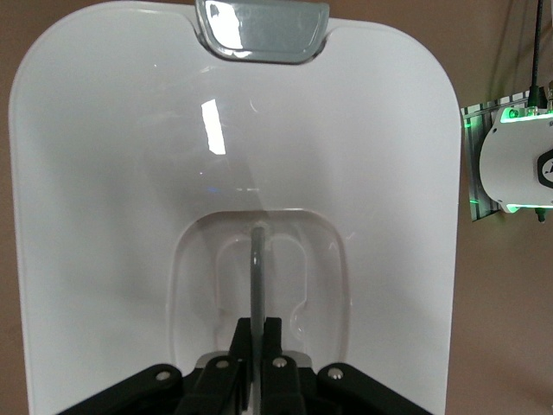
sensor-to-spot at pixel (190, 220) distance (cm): 19.1
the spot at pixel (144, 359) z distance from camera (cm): 19.0
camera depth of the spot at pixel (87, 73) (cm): 16.1
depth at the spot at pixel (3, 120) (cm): 29.5
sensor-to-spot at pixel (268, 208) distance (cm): 19.8
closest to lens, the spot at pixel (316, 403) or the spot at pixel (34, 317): spot at pixel (316, 403)
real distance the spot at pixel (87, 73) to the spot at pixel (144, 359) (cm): 15.5
